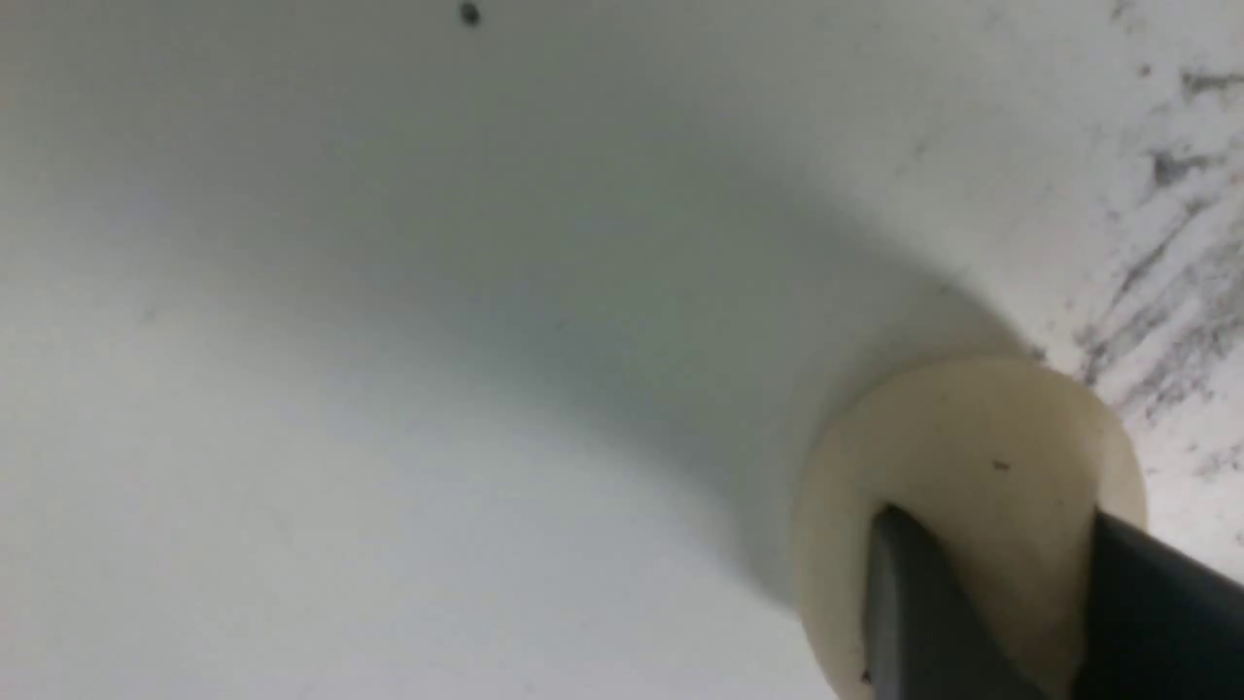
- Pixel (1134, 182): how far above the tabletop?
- It's 0.0 inches up.
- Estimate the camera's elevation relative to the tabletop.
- It's 4.9 inches up.
